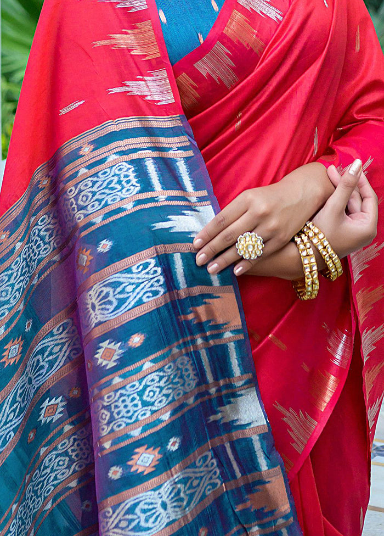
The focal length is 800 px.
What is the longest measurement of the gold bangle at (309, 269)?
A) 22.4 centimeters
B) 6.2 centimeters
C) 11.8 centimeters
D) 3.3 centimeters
B

